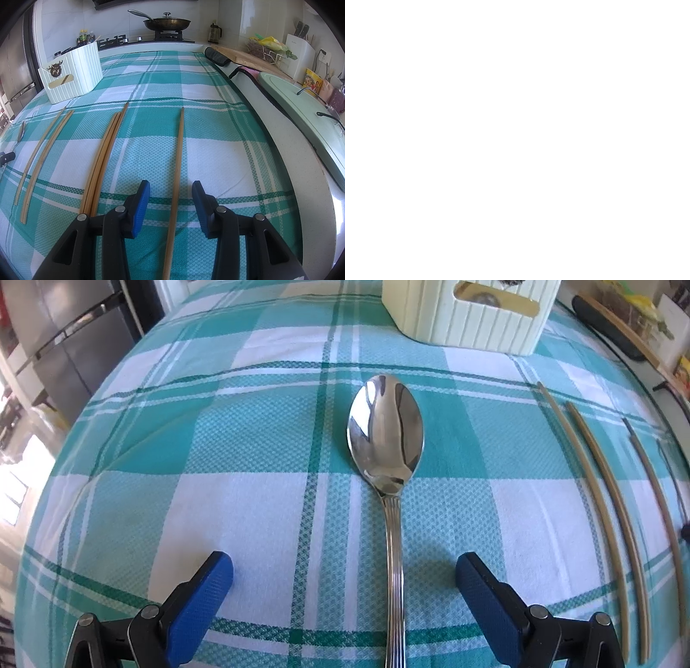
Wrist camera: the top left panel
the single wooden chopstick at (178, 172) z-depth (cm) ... 13.3
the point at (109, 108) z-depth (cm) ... 20.9
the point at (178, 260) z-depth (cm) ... 7.8
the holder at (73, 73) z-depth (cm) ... 20.5
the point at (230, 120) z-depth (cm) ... 18.4
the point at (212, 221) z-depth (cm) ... 6.8
